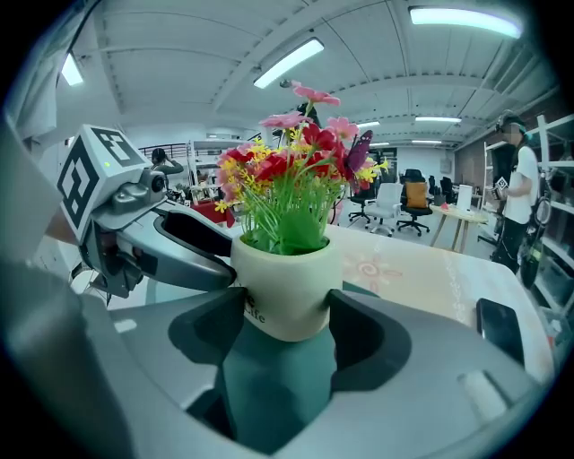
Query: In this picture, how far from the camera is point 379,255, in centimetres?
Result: 24.2 centimetres.
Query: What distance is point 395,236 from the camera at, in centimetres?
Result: About 190.4 centimetres.
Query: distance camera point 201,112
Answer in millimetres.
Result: 2299 millimetres.
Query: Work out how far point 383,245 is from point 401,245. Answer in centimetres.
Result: ~4.7 centimetres
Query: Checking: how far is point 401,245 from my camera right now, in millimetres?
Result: I'd estimate 266 millimetres.
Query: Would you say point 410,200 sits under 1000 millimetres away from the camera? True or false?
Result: false
